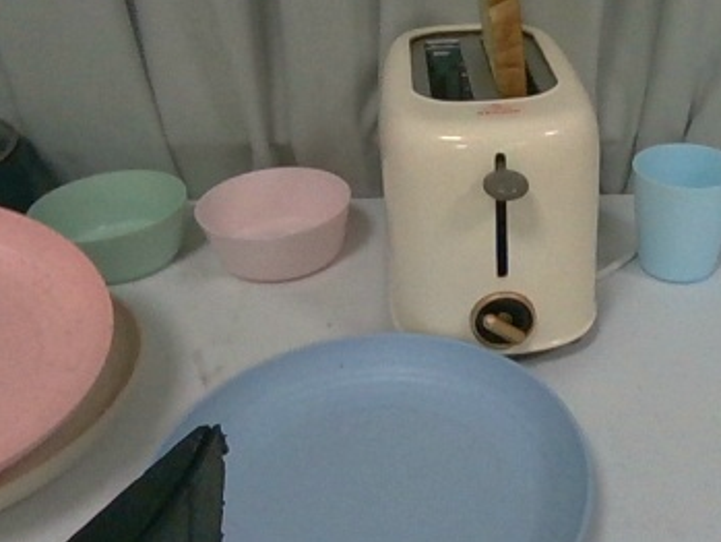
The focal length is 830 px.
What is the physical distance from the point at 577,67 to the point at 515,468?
0.32 m

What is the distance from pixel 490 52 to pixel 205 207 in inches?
10.14

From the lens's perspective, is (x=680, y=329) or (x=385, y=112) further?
(x=680, y=329)

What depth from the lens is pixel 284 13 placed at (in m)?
0.62

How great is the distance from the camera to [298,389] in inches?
19.62

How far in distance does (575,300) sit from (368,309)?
0.15 metres

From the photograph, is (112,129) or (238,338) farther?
(112,129)

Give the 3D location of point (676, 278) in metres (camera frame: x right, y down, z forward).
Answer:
(0.229, 0.005, 0.574)

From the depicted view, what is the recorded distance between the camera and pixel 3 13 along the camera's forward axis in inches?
25.33

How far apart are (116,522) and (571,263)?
0.42 metres

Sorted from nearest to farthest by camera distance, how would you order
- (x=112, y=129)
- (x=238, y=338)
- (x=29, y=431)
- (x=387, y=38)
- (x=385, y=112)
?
(x=29, y=431) → (x=385, y=112) → (x=238, y=338) → (x=387, y=38) → (x=112, y=129)

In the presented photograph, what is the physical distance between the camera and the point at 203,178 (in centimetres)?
72.8

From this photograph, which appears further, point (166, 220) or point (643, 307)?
point (166, 220)

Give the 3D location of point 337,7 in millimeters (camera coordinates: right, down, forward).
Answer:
(-16, -195, 608)

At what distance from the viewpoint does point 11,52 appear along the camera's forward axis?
2.183 feet

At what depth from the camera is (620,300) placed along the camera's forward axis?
1.852 ft

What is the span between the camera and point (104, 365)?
1.543ft

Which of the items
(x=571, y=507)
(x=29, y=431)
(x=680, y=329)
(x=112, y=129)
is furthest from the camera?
(x=112, y=129)

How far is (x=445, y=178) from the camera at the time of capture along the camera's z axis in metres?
0.45

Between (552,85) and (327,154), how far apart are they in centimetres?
23.9

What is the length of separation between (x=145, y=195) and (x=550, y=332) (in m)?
0.37

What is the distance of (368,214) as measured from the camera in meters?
0.70

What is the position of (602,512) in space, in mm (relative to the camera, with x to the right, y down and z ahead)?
(124, 123, 413)
